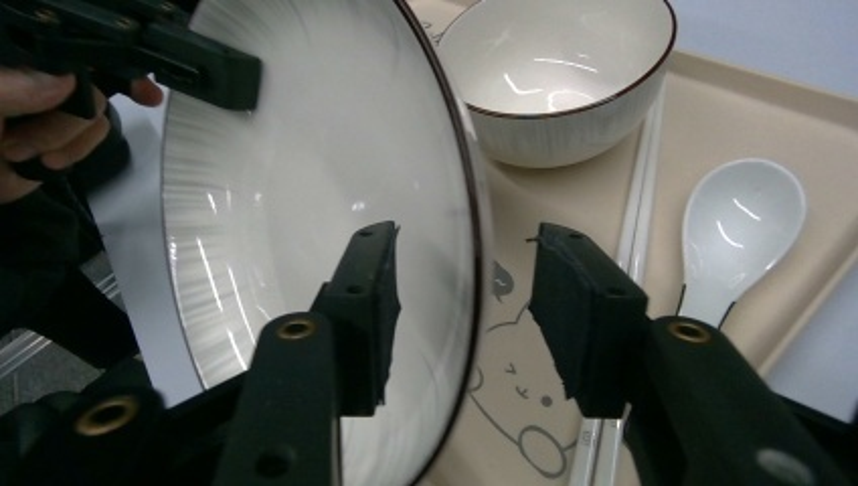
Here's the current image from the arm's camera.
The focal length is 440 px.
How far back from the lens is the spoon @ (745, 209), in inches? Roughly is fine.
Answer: 7 inches
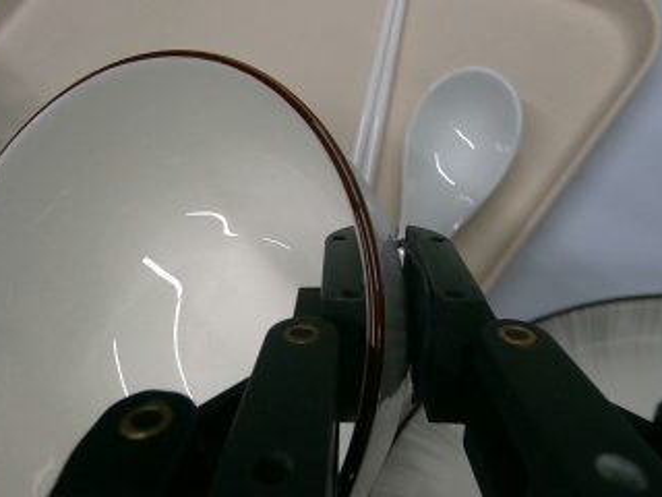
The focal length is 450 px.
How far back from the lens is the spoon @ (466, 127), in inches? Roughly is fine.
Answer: 7 inches
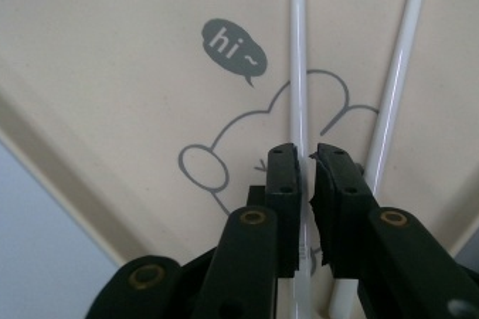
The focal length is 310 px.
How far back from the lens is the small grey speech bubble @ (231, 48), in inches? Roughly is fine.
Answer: 5 inches
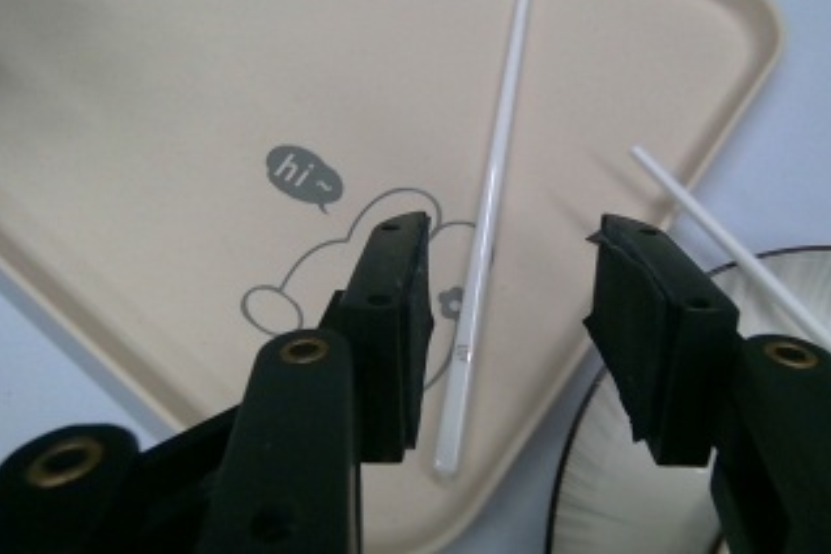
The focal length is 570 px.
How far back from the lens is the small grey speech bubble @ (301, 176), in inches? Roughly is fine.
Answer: 8 inches
